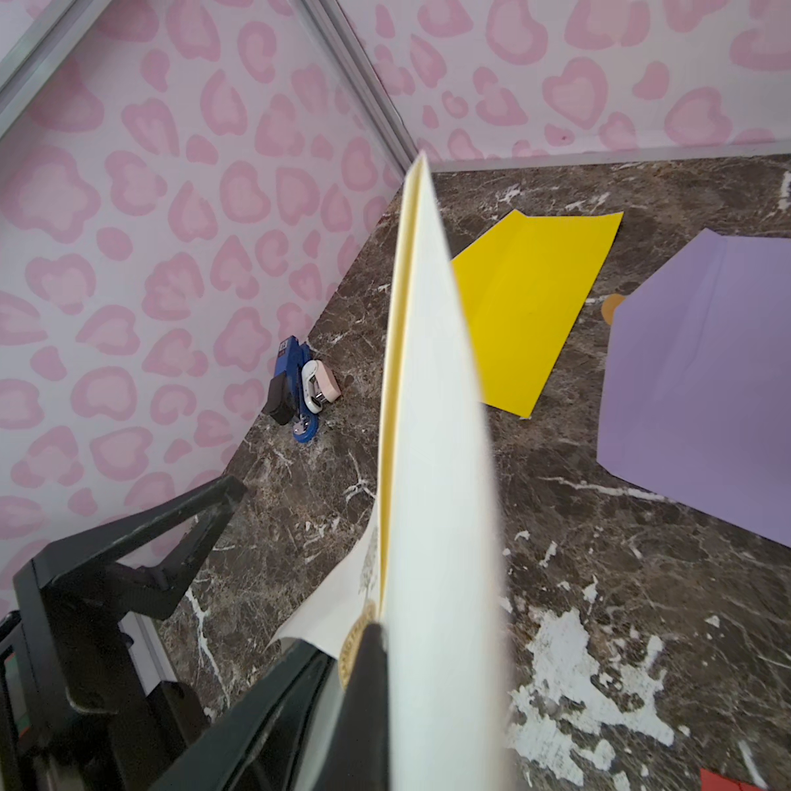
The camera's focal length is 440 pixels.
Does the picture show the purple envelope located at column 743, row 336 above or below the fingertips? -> above
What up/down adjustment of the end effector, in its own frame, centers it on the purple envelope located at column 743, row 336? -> 1.0 inches down
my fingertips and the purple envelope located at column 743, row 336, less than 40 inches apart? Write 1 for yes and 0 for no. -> 1
